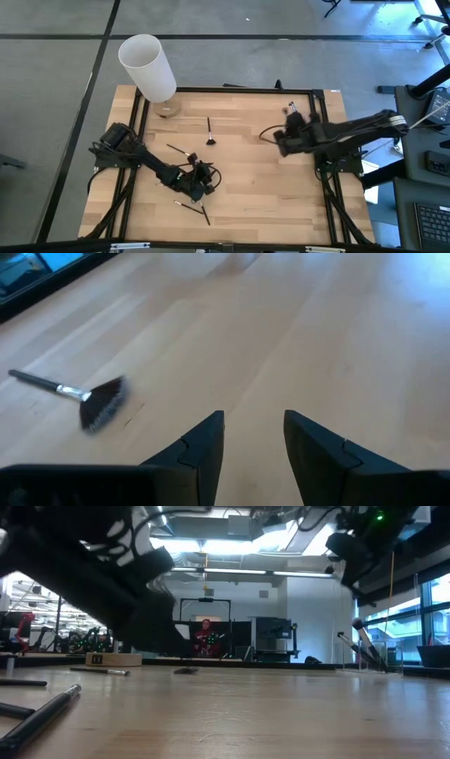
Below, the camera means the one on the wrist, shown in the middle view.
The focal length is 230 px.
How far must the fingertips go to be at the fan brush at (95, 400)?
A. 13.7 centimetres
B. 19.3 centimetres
A
